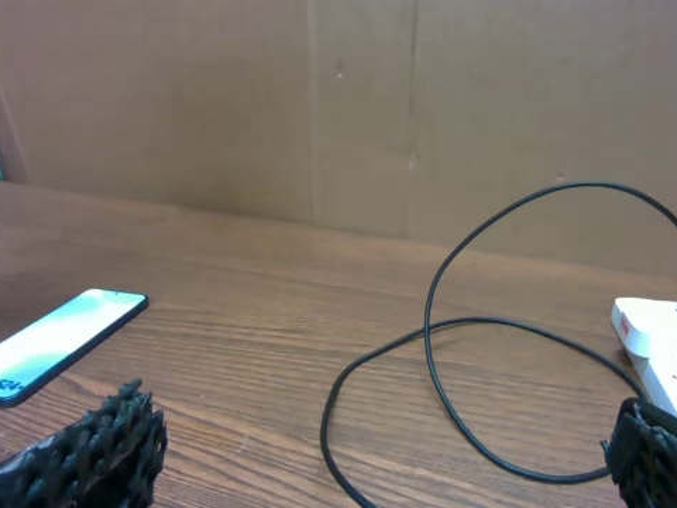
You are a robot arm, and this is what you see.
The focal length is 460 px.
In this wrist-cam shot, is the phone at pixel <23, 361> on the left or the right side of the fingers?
Left.

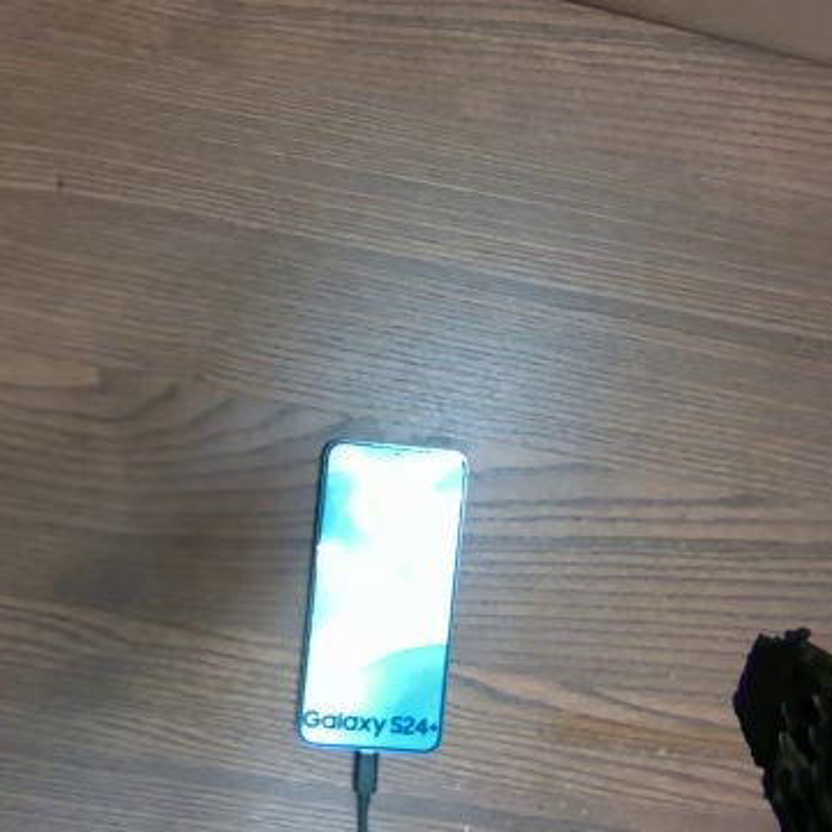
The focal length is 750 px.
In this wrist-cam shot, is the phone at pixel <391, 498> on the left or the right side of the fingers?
Right.

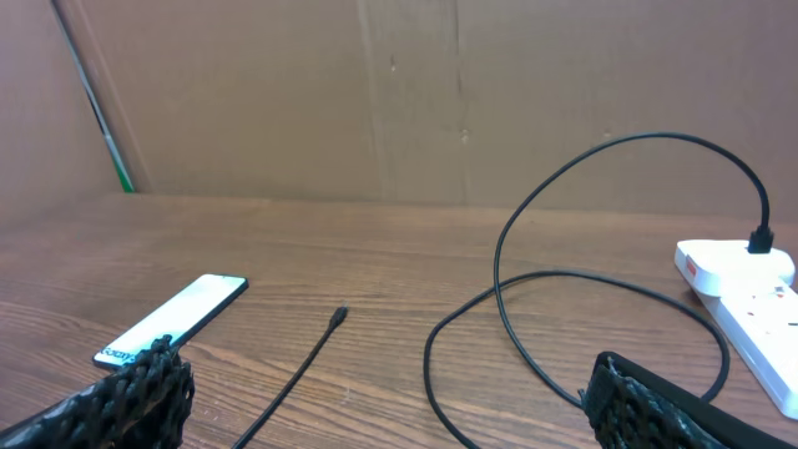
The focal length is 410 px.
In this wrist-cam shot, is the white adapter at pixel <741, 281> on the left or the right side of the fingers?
Right.

